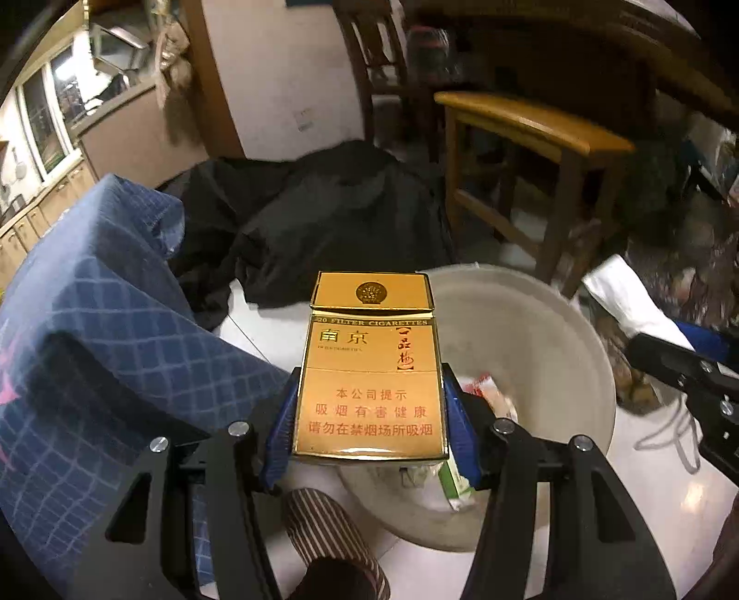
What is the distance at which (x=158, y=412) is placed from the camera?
0.312ft

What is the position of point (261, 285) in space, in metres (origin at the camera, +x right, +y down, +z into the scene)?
(-0.284, -0.047, 0.685)

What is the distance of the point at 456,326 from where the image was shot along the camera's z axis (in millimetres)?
332

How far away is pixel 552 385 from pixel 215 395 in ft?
1.060

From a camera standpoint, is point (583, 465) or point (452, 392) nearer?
point (583, 465)

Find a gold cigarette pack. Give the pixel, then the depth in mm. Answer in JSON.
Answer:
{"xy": [370, 369], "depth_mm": 108}

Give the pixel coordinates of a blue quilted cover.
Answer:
[93,323]

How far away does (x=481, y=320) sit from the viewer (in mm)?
317

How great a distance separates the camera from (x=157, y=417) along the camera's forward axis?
9.5cm

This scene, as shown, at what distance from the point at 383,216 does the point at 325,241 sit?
17.8 centimetres

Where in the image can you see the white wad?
[624, 296]

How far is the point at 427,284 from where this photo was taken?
13.5 centimetres

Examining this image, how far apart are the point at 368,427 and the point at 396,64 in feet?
5.570

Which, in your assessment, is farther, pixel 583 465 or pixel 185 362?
pixel 185 362

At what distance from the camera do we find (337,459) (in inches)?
3.46

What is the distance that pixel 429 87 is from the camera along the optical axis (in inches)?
34.41

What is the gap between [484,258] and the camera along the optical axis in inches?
30.62

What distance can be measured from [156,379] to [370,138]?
152.8 cm

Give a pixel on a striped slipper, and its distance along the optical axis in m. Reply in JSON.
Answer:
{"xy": [324, 531], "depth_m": 0.350}

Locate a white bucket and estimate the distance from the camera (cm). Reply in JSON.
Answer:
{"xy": [578, 333], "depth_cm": 22.0}

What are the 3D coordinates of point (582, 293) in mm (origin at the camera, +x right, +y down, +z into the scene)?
(598, -31, 643)

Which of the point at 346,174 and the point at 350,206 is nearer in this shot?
the point at 350,206
